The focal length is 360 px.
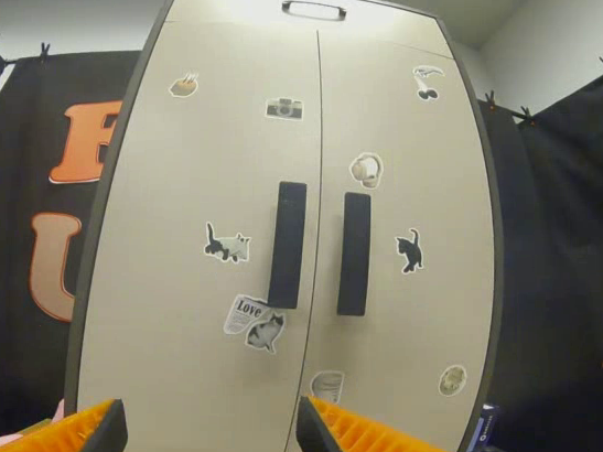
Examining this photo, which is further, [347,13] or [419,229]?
[347,13]

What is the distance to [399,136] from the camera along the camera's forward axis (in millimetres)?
445

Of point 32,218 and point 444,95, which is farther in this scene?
point 32,218

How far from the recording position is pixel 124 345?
329 mm

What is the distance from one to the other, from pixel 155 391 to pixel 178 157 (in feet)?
1.025

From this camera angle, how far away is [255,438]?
33.1 cm

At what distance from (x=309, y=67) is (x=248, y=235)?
287mm

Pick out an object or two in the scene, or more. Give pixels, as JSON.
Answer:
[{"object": "tall beige sticker-covered cabinet", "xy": [283, 250]}]

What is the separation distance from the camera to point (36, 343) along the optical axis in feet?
2.312

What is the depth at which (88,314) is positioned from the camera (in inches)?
12.98

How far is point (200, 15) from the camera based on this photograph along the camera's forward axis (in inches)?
18.54

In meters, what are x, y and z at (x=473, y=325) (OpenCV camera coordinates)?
(0.229, 0.138, 0.399)

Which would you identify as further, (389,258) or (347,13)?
(347,13)

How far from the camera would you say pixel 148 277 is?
1.158 ft

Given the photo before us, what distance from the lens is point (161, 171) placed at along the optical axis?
38.4cm

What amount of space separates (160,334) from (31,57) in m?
1.232

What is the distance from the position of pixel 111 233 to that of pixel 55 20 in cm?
155.4

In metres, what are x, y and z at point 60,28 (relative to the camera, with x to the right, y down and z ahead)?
(-0.983, -1.032, 1.047)
